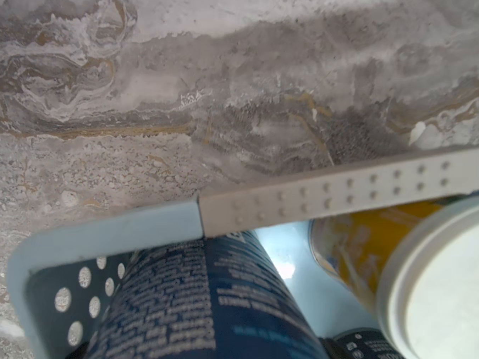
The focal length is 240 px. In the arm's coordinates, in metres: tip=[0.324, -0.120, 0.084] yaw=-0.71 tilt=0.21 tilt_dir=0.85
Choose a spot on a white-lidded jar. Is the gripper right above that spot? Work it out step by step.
White-lidded jar: pixel (464, 294)
Spot straight below the gripper: (206, 264)
Gap right in the image ≈ 0.084 m
Gap up in the image ≈ 0.029 m, ignoring height (the point only appears below the landing spot because of the viewpoint)
Image right, in the arm's axes = (cos(yaw), sin(yaw)) = (cos(-0.71), sin(-0.71)) = (0.758, -0.652)
Image up, in the arm's axes = (-sin(yaw), cos(yaw)) = (0.652, 0.758)
Move = gap right · image right + gap up · image up = 0.084 · (0.758, -0.652) + 0.029 · (0.652, 0.758) = (0.083, -0.033) m
Target = tip + move = (0.324, -0.120) + (0.083, -0.033) = (0.407, -0.153) m
Distance to move = √(0.083² + (-0.033)²) = 0.089 m
Lined up (within 0.02 m)? 0.089 ≥ 0.02, so no
